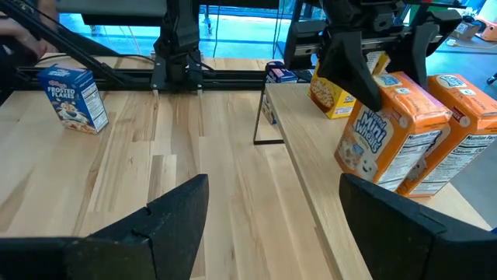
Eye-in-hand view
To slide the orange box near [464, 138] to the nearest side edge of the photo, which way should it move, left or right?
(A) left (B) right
(B) right
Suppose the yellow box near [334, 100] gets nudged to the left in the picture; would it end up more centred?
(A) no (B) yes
(B) yes
